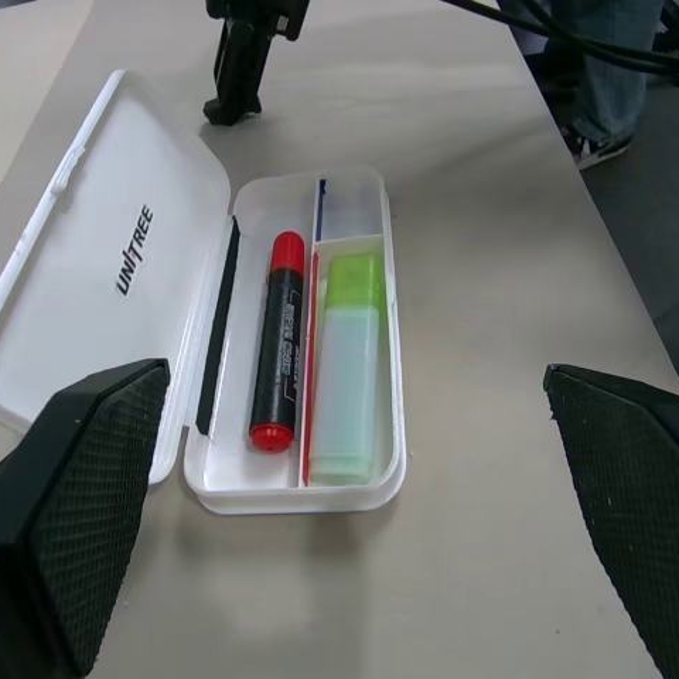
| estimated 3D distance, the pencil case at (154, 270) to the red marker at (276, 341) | 5 centimeters |
